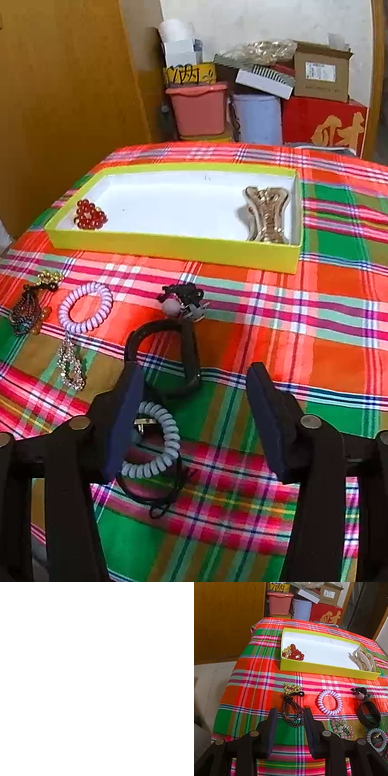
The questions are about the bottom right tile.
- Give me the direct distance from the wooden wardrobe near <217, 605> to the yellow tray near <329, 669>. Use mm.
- 771 millimeters.
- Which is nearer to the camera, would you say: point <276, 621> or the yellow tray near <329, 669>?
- The yellow tray near <329, 669>.
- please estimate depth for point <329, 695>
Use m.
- 0.229 meters.
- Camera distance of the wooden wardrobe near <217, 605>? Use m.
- 0.523 meters.
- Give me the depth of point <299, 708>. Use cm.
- 20.0 centimeters.
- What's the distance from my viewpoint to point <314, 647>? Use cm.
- 33.2 centimeters.
